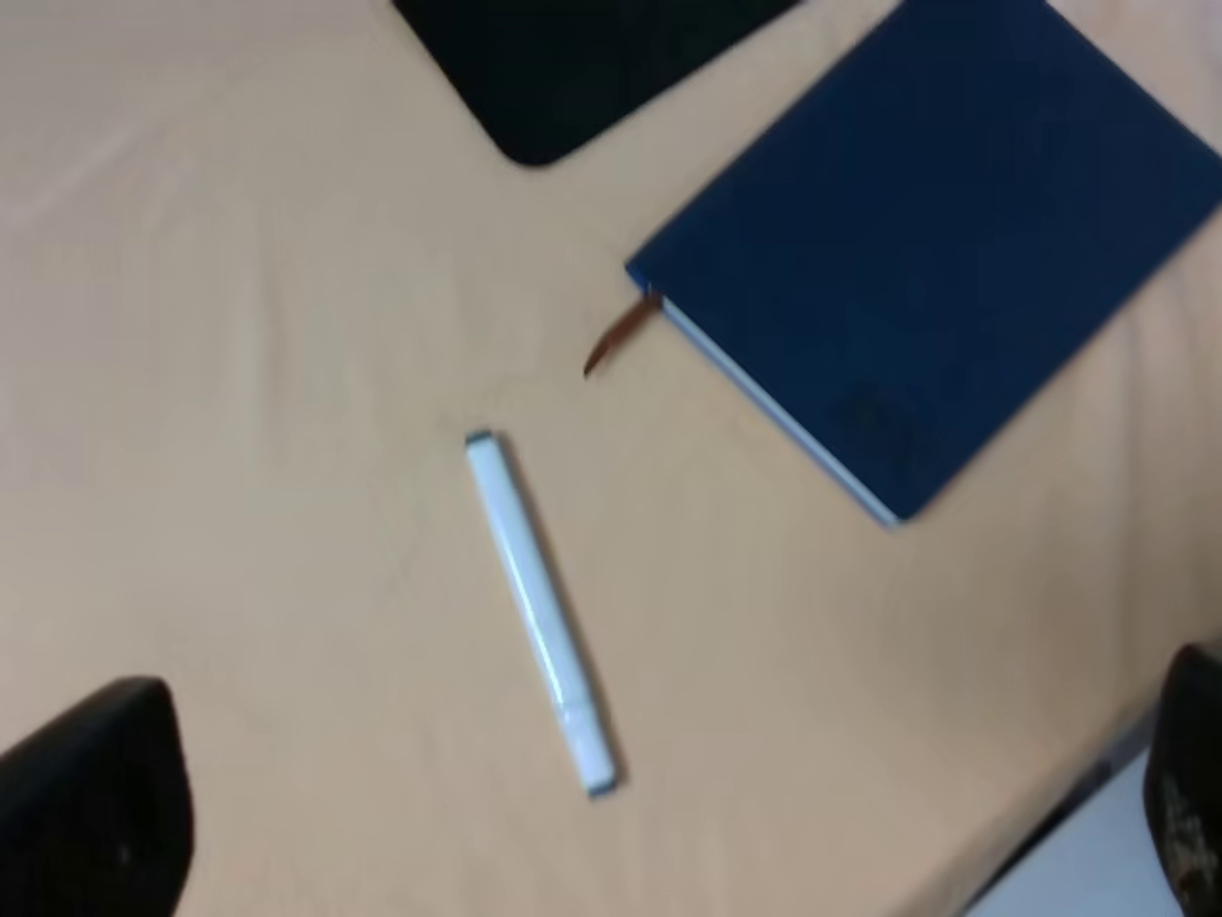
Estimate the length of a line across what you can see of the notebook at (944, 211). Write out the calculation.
Physical size ≈ 21.6 cm
Endpoints: (756, 404), (1100, 54)
Size in pixels = √((1100 − 756)² + (404 − 54)²) = 491 px
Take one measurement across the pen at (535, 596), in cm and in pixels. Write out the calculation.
Physical size ≈ 15.1 cm
Endpoints: (476, 431), (605, 791)
Size in pixels = √((605 − 476)² + (791 − 431)²) = 382 px
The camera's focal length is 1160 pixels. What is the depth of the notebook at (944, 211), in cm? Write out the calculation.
Distance = focal length × physical size ÷ size in pixels = 1160 × 21.6 ÷ 491 = 51.0 cm
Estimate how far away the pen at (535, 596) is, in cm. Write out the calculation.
Distance = focal length × physical size ÷ size in pixels = 1160 × 15.1 ÷ 382 = 45.9 cm
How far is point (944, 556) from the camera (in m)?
0.48
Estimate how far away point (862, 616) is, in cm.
47.3
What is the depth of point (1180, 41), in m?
0.51
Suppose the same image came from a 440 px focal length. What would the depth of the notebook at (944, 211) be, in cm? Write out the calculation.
Distance = focal length × physical size ÷ size in pixels = 440 × 21.6 ÷ 491 = 19.4 cm
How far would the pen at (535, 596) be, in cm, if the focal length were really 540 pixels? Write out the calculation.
Distance = focal length × physical size ÷ size in pixels = 540 × 15.1 ÷ 382 = 21.3 cm
